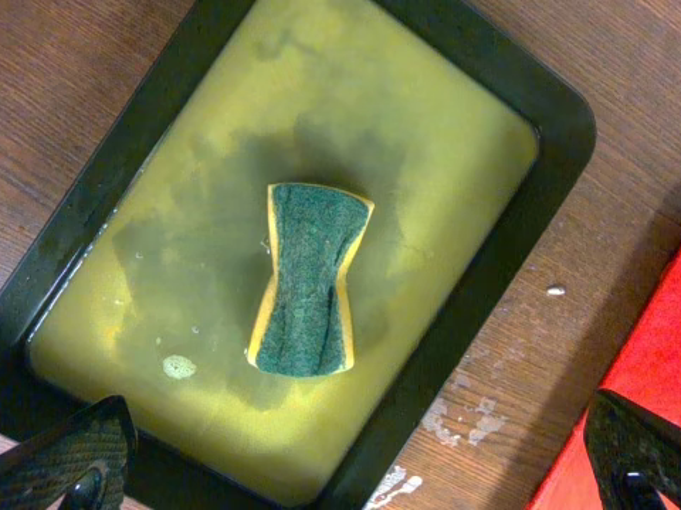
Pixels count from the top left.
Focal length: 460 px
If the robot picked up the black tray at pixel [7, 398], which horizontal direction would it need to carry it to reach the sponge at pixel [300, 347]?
Right
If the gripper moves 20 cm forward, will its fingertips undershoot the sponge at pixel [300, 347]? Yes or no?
No
